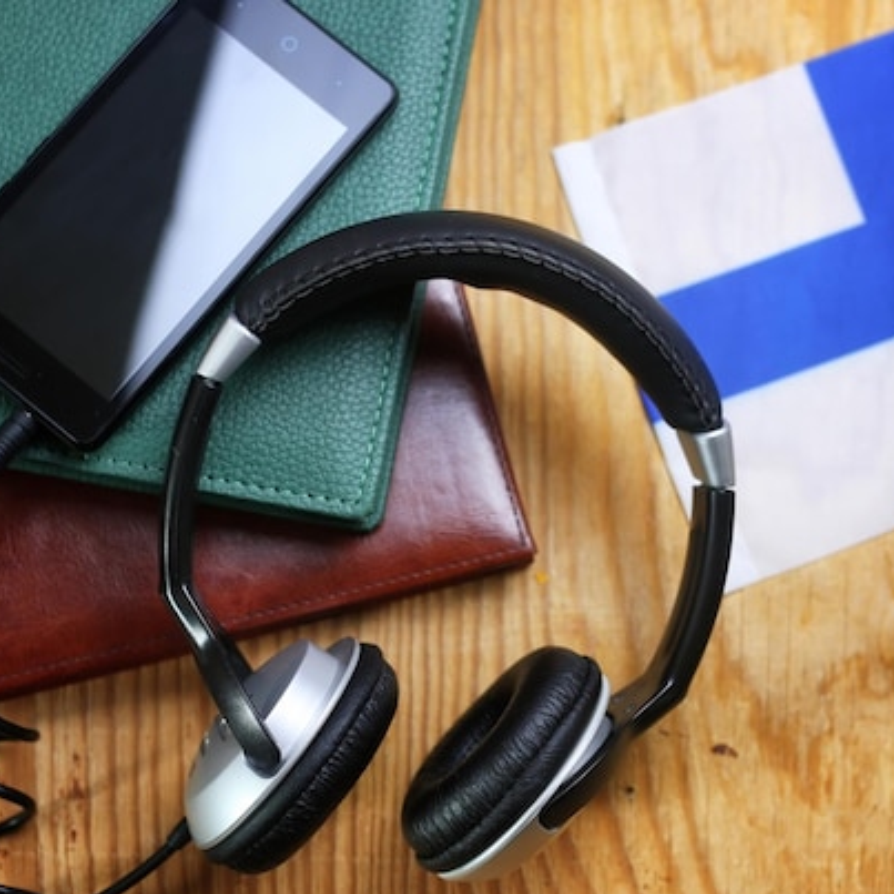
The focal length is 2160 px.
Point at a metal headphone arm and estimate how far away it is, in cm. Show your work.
Location: (183, 588)
Endpoints: (191, 384), (258, 770)
Apparent size = sqrt((258 - 191)**2 + (770 - 384)**2) = 392 px
True size ~ 11.2 cm
Distance from the camera = focal length * true size / apparent size = 2160 * 11.2 / 392 = 61.7 cm
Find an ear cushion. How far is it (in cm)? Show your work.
Location: (500, 757)
Endpoints: (418, 857), (584, 657)
Apparent size = sqrt((584 - 418)**2 + (857 - 657)**2) = 260 px
True size ~ 7.4 cm
Distance from the camera = focal length * true size / apparent size = 2160 * 7.4 / 260 = 61.5 cm
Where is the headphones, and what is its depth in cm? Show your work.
Location: (347, 679)
Endpoints: (273, 866), (533, 227)
Apparent size = sqrt((533 - 273)**2 + (866 - 227)**2) = 690 px
True size ~ 19.8 cm
Distance from the camera = focal length * true size / apparent size = 2160 * 19.8 / 690 = 62.0 cm
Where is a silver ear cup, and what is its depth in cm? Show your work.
Location: (311, 753)
Endpoints: (209, 855), (376, 648)
Apparent size = sqrt((376 - 209)**2 + (855 - 648)**2) = 266 px
True size ~ 7.5 cm
Distance from the camera = focal length * true size / apparent size = 2160 * 7.5 / 266 = 60.9 cm
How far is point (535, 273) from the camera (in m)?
0.623
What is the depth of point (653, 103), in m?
0.732
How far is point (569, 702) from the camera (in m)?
0.620
